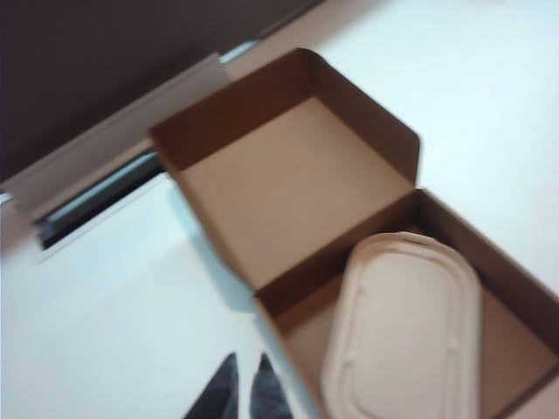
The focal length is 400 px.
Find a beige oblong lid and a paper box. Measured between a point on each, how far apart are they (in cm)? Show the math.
Beige oblong lid: pixel (406, 332), depth ≈ 36.2 cm
Paper box: pixel (515, 281), depth ≈ 34.4 cm
Gap in the image plane ≈ 10.1 cm
Depth gap = 36.2 - 34.4 = 1.8 cm
Total distance = √(gap in the image plane² + depth gap²) = √(10.1² + 1.8²) = 10.3 cm
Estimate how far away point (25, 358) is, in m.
0.44
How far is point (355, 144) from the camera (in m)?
0.46
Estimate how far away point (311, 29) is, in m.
0.71
